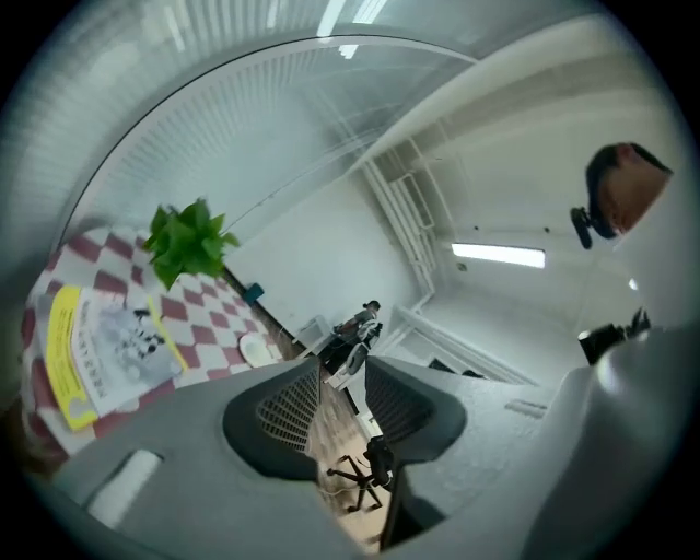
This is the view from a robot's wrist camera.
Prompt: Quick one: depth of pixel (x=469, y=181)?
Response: Depth: 1.76 m.

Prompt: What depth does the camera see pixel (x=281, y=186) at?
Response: It's roughly 1.14 m from the lens.

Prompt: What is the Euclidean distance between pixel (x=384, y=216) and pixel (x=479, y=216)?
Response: About 1.67 m.

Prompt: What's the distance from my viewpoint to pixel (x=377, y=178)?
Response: Depth: 2.32 m.

